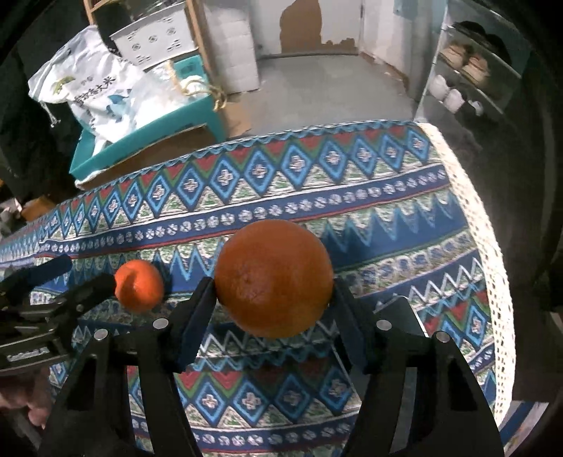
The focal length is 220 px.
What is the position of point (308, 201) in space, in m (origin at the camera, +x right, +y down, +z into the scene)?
(0.033, -0.024, 0.196)

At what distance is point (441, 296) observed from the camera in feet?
0.460

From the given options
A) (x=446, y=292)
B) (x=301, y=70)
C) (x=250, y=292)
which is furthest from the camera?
(x=301, y=70)

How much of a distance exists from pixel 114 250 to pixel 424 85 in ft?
4.312

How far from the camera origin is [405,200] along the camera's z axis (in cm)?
18.3

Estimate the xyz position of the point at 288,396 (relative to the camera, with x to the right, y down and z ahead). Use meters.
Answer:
(0.013, 0.134, 0.134)

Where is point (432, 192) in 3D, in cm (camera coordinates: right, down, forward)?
(16.5, -3.6, 17.6)

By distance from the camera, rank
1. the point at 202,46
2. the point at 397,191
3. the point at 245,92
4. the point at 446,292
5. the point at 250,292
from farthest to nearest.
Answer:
the point at 245,92 > the point at 202,46 > the point at 397,191 > the point at 446,292 > the point at 250,292

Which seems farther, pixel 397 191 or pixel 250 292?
pixel 397 191

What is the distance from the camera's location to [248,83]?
87.1 cm

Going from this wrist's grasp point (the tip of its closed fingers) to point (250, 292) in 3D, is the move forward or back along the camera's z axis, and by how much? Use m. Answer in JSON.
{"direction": "back", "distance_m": 0.036}

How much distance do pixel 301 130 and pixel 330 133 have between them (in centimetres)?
3.1

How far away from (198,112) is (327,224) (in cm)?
30.9

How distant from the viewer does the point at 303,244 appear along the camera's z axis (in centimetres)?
9.8

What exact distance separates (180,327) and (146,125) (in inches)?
14.72

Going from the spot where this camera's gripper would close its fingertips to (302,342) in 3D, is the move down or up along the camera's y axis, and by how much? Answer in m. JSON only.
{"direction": "down", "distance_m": 0.054}

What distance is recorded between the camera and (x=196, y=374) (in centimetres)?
14.7

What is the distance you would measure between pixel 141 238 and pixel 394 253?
0.802 ft

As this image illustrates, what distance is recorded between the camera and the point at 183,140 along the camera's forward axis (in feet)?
1.221

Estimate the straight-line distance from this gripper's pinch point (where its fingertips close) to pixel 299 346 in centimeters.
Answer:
6.5

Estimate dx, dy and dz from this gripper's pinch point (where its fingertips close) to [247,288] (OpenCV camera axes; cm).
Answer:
(-1.2, -1.0, -3.6)

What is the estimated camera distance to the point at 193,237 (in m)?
0.194

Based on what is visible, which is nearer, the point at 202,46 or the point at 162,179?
the point at 162,179

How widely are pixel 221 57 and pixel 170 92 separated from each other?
2.000 feet

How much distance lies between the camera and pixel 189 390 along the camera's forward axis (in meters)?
0.140

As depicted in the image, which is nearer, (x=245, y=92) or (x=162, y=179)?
(x=162, y=179)

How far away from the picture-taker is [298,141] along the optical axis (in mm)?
207
